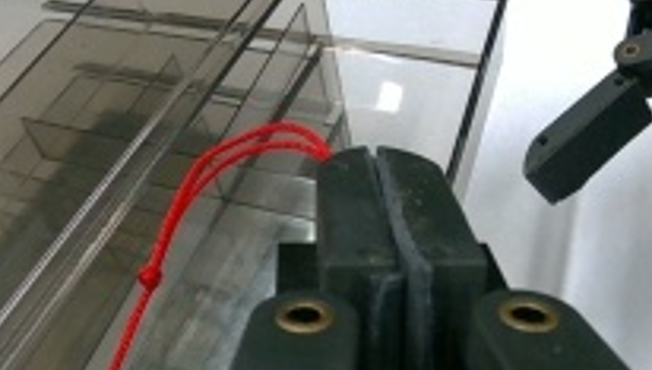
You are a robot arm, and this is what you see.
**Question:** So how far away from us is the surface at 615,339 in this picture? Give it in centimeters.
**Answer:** 23 cm

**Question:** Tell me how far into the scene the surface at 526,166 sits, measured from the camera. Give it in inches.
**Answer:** 8 in

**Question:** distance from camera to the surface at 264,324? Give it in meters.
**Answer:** 0.07 m

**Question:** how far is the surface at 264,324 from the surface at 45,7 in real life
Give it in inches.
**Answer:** 10 in

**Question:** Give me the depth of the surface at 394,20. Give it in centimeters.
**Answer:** 23 cm

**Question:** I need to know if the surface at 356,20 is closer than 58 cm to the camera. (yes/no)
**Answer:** Yes

